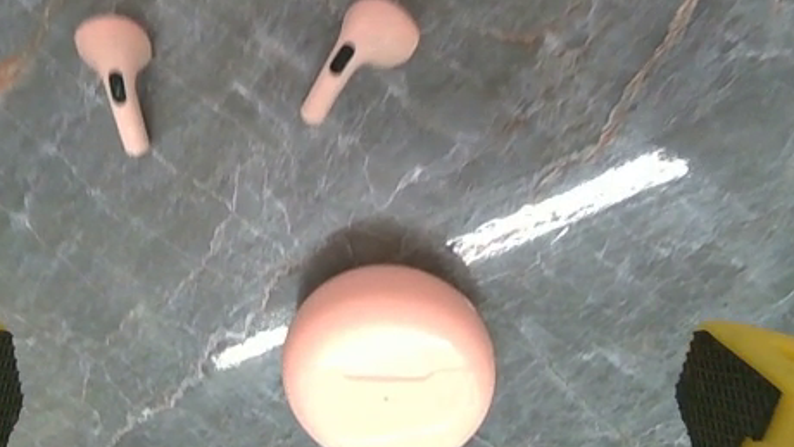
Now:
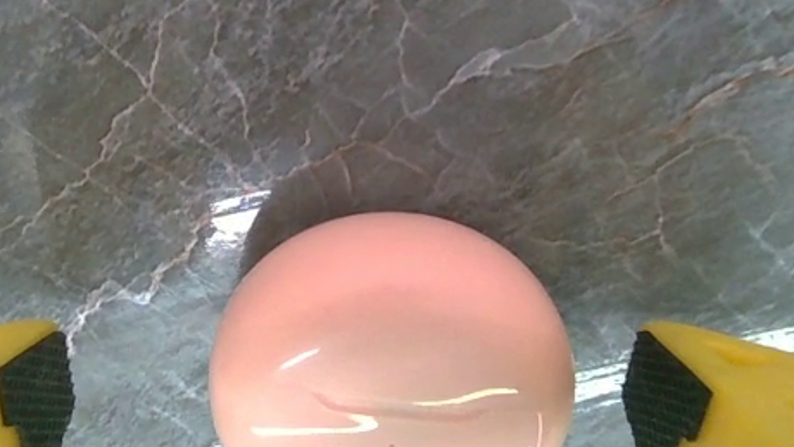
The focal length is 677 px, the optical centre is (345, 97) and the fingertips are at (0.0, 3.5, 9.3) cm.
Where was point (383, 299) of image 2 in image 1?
[371, 313]
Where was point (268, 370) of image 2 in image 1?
[313, 361]
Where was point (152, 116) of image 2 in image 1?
[236, 226]
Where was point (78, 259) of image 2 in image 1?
[202, 315]
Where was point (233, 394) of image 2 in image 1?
[296, 378]
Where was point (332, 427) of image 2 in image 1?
[353, 392]
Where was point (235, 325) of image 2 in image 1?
[294, 341]
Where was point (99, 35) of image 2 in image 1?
[204, 184]
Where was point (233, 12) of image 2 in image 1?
[274, 164]
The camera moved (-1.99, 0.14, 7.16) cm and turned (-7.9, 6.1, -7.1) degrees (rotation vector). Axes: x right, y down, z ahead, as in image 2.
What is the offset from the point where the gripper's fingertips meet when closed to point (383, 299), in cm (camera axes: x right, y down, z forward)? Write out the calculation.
Same point in image 1: (371, 313)
Lens distortion: small
With the camera's turn undone = (371, 313) rotated by (7.9, -6.1, 7.1) degrees = (279, 212)
Parallax in x = 279 - 383 = -104 px
Pixels from centre = 279 - 345 = -66 px
Depth = (focal length * move right - pixels from centre * move ahead) / parallax = (677 * (-1.99) - (-66) * 7.16) / (-104) = (-1347.23 - (-472.56)) / (-104) = -874.67 / (-104) = 8.4 cm
Right of the camera = (x - centre x) * depth / focal length = (383 - 345) * 8.4 / 677 = 0.5 cm
Down from the camera = (y - centre y) * depth / focal length = (299 - 97) * 8.4 / 677 = 2.5 cm
From the fingertips = (right, down, depth) - fingertips = (0.5, 2.5, 8.4) - (0.0, 3.5, 9.3) = (0.5, -1.0, -0.9) cm
Between the fingers? maybe
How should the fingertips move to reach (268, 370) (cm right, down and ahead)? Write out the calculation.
Same point in image 1: (313, 361)
Lens distortion: small
With the camera's turn undone = (313, 361) rotated by (7.9, -6.1, 7.1) degrees = (217, 251)
Parallax in y = 251 - 370 = -119 px
Pixels from centre = 251 - 97 = 154 px
Depth = (focal length * move down - pixels from centre * move ahead) / parallax = (677 * 0.14 - 154 * 7.16) / (-119) = (94.78 - 1102.64) / (-119) = -1007.86 / (-119) = 8.5 cm
Right of the camera = (x - centre x) * depth / focal length = (268 - 345) * 8.5 / 677 = -1.0 cm
Down from the camera = (y - centre y) * depth / focal length = (370 - 97) * 8.5 / 677 = 3.4 cm
From the fingertips = (right, down, depth) - fingertips = (-1.0, 3.4, 8.5) - (0.0, 3.5, 9.3) = (-1.0, -0.1, -0.8) cm
Between the fingers? yes
